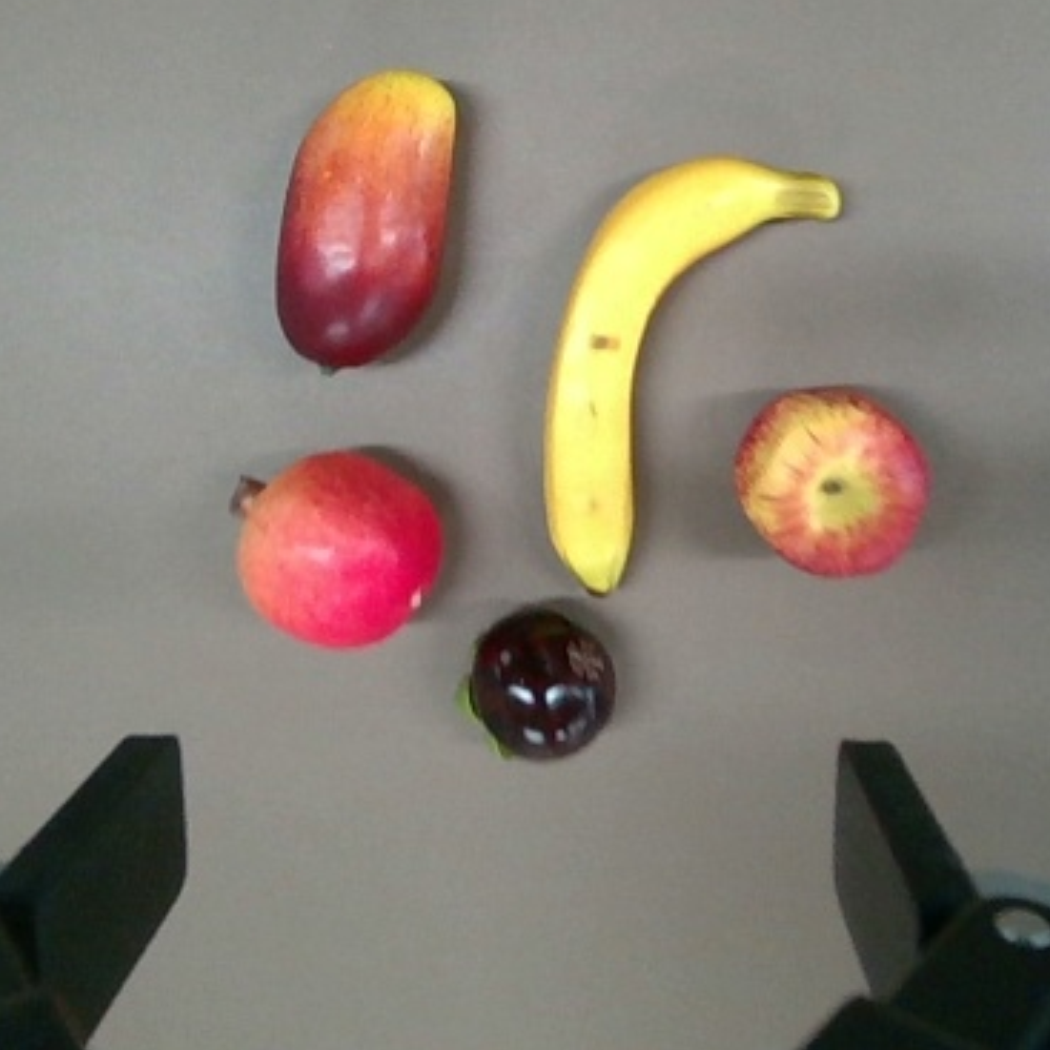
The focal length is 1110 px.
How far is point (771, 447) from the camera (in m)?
0.412
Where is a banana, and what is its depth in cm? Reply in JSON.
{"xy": [688, 210], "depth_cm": 43.1}
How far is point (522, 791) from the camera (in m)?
0.491
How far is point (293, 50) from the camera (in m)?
0.473
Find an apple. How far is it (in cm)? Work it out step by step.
Position in the image: (833, 479)
Edge pixels: (762, 410), (904, 552)
Size in the image = √((904 - 762)² + (552 - 410)²) = 201 px
Physical size ≈ 7.4 cm
Depth = focal length · physical size / size in the image = 1110 · 7.4 / 201 = 40.9 cm
